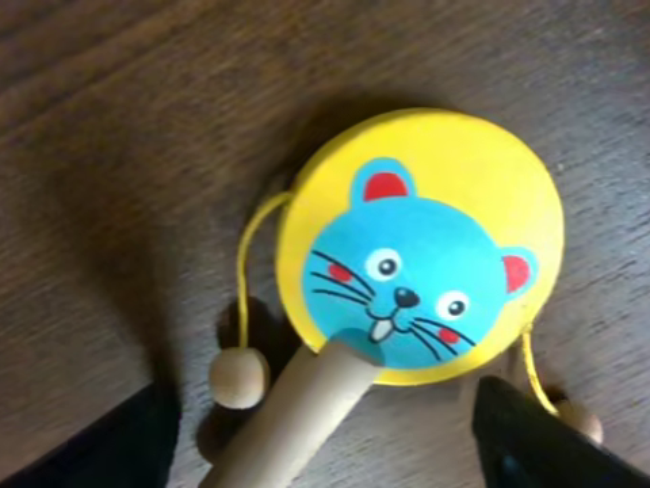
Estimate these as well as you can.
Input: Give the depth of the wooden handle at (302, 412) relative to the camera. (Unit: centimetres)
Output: about 8.2 cm
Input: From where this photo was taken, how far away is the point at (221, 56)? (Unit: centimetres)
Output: about 6.9 cm
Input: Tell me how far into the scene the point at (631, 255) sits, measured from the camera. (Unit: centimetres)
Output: about 8.8 cm
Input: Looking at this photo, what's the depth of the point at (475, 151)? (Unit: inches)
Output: about 2.7 in
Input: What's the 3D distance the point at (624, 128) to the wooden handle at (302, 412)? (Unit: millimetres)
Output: about 78 mm
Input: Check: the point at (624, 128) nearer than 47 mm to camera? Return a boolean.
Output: false
